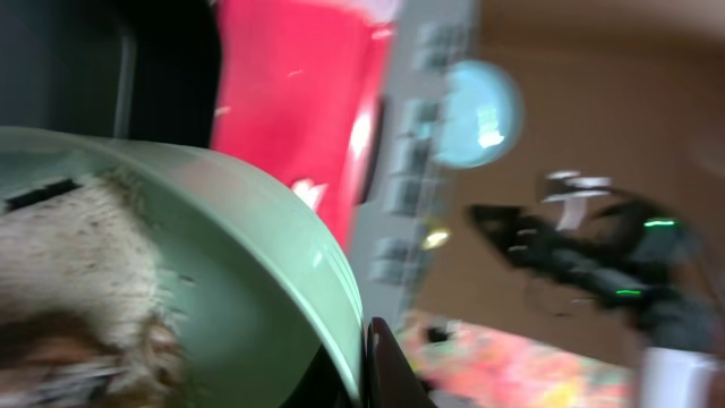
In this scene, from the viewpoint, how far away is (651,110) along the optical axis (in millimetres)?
832

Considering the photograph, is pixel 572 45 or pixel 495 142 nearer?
pixel 495 142

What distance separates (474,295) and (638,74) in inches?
26.23

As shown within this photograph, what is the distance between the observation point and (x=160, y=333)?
0.106m

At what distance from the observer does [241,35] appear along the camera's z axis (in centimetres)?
21.7

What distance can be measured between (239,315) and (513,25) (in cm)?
94.1

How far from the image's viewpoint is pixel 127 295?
0.103 m

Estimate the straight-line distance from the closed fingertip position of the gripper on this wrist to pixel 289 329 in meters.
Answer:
0.025

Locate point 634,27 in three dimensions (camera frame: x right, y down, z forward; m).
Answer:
(0.552, -0.361, 0.739)

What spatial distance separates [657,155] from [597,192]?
58.1 cm

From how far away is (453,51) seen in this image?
1.498ft

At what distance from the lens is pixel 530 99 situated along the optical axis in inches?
35.74

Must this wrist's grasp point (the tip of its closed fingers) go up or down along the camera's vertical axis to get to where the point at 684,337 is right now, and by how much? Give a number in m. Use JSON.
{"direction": "down", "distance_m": 0.112}

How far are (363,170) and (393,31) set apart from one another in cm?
18.1

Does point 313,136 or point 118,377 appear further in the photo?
point 313,136

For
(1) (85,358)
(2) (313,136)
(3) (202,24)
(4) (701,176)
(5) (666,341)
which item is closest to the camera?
(1) (85,358)

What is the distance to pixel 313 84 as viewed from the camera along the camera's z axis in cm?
32.1

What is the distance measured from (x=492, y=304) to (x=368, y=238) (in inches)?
26.28

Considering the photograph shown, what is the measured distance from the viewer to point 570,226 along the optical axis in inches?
16.61

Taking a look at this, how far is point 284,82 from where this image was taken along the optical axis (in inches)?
10.87

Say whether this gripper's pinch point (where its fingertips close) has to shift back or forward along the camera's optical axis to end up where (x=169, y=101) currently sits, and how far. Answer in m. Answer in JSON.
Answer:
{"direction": "forward", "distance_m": 0.060}

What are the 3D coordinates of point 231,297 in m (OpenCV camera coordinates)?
(-0.039, 0.027, 0.109)

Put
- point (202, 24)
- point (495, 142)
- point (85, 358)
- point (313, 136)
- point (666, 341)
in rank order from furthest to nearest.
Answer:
point (495, 142), point (666, 341), point (313, 136), point (202, 24), point (85, 358)

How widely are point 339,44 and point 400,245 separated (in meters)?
0.261

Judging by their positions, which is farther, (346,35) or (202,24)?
(346,35)

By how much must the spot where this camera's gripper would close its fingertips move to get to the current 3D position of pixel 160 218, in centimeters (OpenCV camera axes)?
(-5.5, -3.0, 0.6)

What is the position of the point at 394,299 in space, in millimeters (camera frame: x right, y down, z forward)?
(43, 128, 500)
